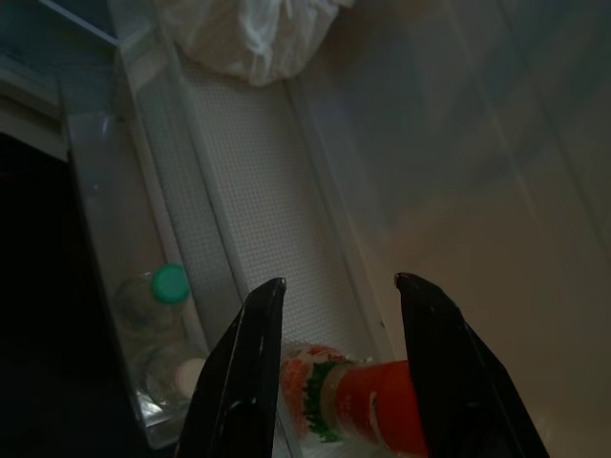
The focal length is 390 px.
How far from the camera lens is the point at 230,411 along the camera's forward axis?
65 mm

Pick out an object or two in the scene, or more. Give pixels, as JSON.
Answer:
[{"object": "orange-red cap", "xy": [368, 401]}]

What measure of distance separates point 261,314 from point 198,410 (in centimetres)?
2.3

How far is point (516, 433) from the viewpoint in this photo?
62mm

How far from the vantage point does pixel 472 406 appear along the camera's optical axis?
67 mm

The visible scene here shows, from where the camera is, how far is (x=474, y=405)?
0.067 meters

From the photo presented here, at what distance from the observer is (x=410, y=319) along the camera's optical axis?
0.098m

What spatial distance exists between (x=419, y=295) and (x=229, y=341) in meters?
0.047

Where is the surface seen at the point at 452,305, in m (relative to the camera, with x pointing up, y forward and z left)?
(-0.019, 0.089, -0.034)

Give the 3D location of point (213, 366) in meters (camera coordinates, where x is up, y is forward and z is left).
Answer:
(-0.027, 0.074, 0.018)

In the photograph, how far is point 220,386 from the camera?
69 millimetres

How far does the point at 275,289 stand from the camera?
0.318ft

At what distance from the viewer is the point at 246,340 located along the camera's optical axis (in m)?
0.078
